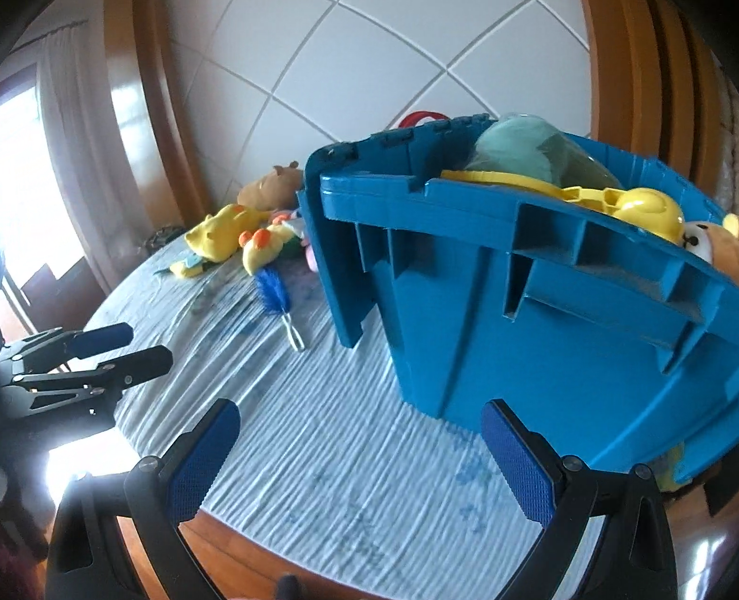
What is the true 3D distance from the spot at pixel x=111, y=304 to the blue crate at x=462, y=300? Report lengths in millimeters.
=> 1043 mm.
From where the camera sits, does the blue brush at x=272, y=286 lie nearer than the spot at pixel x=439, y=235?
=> No.
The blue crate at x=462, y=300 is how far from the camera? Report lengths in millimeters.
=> 194 mm.
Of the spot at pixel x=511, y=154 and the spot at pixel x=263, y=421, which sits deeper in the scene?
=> The spot at pixel x=263, y=421.
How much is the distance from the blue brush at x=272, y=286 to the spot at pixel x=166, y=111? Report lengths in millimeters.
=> 1029 mm.
